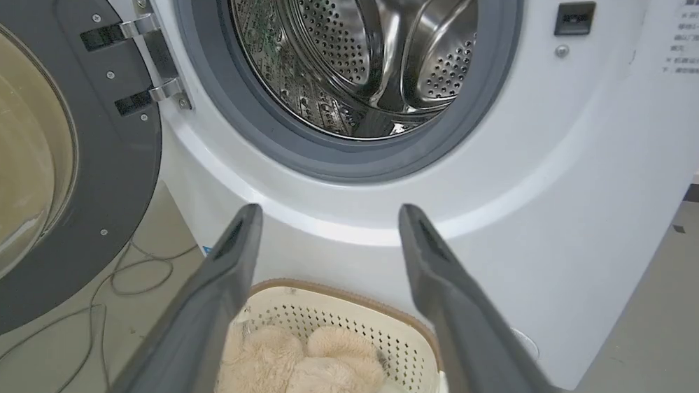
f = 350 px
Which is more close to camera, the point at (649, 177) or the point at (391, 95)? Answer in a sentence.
Comparing how far the point at (649, 177) and the point at (391, 95) are from the camera, the nearer is the point at (649, 177).

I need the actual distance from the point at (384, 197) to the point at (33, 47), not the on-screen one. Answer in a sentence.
As the crow flies, the point at (384, 197) to the point at (33, 47) is 15.1 inches.

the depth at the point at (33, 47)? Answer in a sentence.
The point at (33, 47) lies at roughly 11.5 inches from the camera.

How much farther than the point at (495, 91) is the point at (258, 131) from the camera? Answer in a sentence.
With the point at (495, 91) set to zero depth, the point at (258, 131) sits at 5.0 inches.

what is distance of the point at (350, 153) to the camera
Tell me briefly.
The depth at the point at (350, 153) is 16.2 inches.

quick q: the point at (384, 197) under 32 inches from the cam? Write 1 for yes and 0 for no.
1

